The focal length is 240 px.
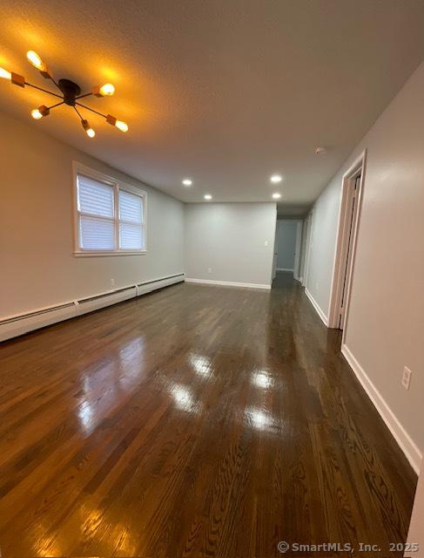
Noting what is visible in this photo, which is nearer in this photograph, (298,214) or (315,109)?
(315,109)

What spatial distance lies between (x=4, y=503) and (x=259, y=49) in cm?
287

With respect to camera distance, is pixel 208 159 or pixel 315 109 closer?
pixel 315 109

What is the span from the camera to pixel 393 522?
1.05m

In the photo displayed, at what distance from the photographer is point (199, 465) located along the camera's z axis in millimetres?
1308

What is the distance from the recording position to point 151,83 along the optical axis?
6.48 feet

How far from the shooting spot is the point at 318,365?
248cm

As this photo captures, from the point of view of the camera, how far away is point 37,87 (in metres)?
2.07

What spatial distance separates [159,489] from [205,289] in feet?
17.4

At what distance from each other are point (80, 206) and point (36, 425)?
10.2 feet

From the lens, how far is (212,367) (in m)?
2.37

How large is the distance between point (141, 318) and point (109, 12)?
3.28 meters

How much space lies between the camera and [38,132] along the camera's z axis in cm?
296

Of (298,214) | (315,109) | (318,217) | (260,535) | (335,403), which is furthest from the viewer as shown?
(298,214)

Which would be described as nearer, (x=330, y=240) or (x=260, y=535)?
(x=260, y=535)

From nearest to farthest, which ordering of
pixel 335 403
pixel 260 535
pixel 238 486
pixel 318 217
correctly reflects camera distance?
pixel 260 535, pixel 238 486, pixel 335 403, pixel 318 217

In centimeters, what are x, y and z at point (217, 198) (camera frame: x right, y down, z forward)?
(14, -215, 638)

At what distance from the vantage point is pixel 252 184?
16.1ft

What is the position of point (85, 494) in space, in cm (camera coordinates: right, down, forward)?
(-59, 101, 113)

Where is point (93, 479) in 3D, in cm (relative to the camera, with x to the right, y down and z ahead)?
(-60, 101, 121)

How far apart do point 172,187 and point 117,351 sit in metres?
3.97

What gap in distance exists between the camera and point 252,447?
1.43m

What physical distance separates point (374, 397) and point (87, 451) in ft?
6.85
